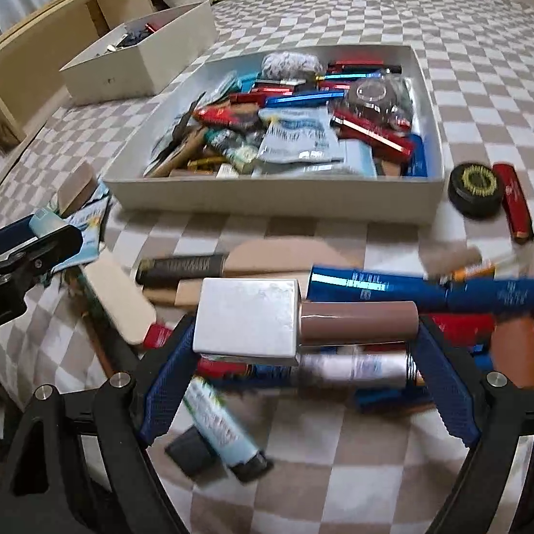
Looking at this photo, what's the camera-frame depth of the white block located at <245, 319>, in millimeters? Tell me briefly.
Around 101 millimeters.
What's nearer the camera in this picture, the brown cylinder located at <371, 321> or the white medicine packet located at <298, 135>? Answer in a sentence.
The brown cylinder is closer.
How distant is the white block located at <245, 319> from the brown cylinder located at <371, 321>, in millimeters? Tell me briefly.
44 millimeters or so.
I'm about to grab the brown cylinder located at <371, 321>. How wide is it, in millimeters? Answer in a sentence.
I'd estimate 15 millimeters.
